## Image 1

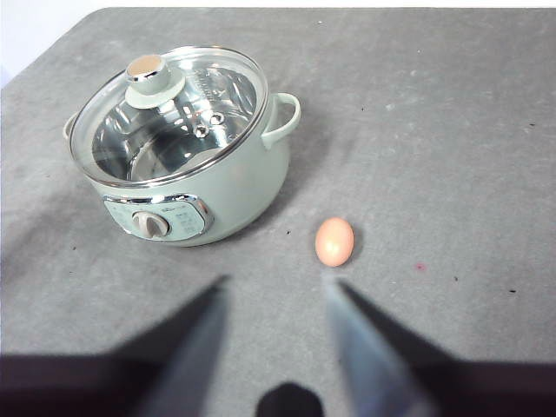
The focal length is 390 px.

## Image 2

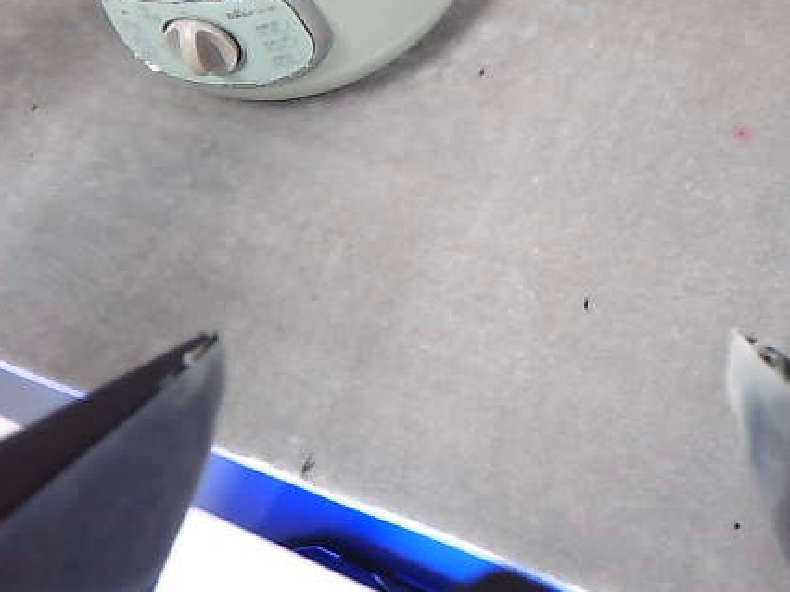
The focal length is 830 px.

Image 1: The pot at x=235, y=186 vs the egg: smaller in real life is the egg.
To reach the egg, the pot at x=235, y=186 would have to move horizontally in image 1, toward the right.
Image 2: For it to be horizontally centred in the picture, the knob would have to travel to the right.
